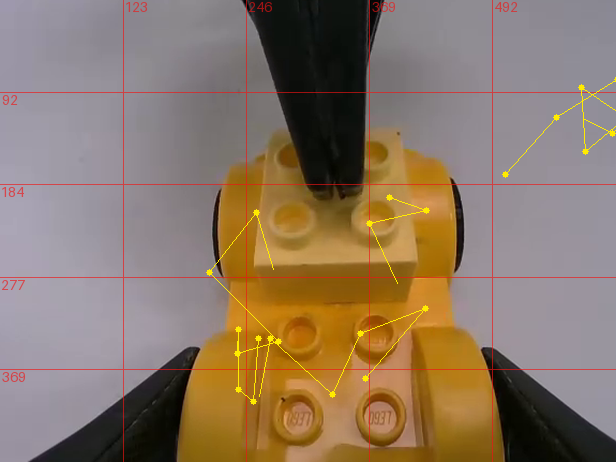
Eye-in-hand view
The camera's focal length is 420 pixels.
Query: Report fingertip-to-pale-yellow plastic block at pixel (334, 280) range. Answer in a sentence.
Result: Measured from the fingertips, the pale-yellow plastic block at pixel (334, 280) is 2.3 cm away.
